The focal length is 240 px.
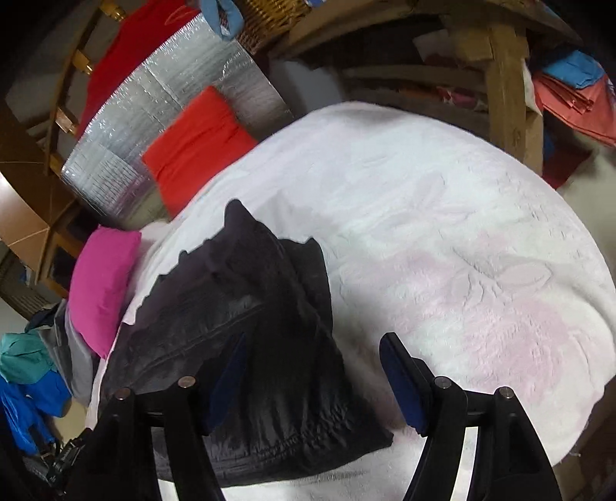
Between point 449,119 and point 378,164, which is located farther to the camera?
point 449,119

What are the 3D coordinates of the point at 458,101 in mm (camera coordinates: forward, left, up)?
(391, -366, 423)

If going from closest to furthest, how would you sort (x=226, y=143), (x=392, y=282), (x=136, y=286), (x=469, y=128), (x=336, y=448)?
1. (x=336, y=448)
2. (x=392, y=282)
3. (x=469, y=128)
4. (x=136, y=286)
5. (x=226, y=143)

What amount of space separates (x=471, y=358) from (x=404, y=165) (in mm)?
216

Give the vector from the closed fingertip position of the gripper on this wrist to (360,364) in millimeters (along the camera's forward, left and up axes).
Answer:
(28, -33, -29)

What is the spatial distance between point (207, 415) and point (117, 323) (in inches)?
24.75

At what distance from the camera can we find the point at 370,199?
23.9 cm

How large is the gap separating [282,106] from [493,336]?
913mm

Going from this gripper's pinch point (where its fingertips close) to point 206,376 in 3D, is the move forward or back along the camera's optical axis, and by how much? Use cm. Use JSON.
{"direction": "back", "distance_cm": 5.2}

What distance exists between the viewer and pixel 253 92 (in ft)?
2.143

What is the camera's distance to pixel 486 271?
0.466 ft

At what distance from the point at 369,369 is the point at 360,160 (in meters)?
0.255

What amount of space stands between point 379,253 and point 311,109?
33.62 inches

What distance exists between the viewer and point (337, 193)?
0.273 meters

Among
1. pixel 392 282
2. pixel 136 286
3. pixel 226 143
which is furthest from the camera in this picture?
pixel 226 143

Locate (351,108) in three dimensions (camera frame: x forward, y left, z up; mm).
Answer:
(417, -84, 347)

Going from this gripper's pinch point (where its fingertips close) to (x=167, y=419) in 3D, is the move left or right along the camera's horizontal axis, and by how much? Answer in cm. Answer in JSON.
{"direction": "left", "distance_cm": 4.5}

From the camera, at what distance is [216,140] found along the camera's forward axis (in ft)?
2.001

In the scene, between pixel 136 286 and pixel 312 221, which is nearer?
pixel 312 221

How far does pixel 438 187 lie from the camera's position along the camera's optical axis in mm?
201

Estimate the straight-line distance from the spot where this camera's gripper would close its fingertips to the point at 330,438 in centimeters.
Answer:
6.2

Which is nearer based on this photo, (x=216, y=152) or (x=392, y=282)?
(x=392, y=282)

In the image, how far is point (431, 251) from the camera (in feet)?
0.573

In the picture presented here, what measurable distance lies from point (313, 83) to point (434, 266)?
89.7cm

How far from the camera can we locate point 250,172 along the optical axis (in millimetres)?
451

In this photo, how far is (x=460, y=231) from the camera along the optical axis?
0.552ft

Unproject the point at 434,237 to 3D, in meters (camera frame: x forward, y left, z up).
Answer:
(0.179, -0.103, 0.029)
